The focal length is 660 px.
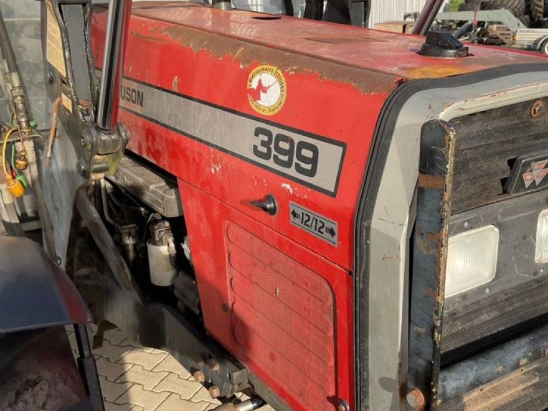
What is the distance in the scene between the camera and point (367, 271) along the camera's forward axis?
1.26 m

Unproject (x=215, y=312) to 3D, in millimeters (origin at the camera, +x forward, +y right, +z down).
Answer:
(1878, -166, 302)

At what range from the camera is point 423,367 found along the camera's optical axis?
46.8 inches

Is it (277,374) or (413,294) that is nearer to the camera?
(413,294)

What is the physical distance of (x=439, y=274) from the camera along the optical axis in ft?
3.67

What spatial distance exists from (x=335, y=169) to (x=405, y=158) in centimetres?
17

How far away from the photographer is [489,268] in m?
1.42

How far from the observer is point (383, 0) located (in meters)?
12.7

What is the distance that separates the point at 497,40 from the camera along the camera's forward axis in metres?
13.6

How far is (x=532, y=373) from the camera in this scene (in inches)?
66.1

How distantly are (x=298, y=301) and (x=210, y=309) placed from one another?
0.47 m

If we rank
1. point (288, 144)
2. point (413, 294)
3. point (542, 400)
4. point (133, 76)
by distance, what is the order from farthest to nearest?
point (133, 76) → point (542, 400) → point (288, 144) → point (413, 294)

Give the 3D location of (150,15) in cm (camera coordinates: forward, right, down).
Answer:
(220, -40, -62)

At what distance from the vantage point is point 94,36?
2247 mm

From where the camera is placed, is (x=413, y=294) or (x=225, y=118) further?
(x=225, y=118)

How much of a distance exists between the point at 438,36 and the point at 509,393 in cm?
90

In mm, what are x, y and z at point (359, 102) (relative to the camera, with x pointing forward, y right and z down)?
(1288, 165, -200)

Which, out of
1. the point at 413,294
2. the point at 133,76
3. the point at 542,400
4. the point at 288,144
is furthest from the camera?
the point at 133,76

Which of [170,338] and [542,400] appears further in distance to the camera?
[170,338]

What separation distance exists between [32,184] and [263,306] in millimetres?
1398

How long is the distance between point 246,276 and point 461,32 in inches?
33.3

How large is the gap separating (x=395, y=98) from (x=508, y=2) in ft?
57.3

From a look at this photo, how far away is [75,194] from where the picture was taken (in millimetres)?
2096
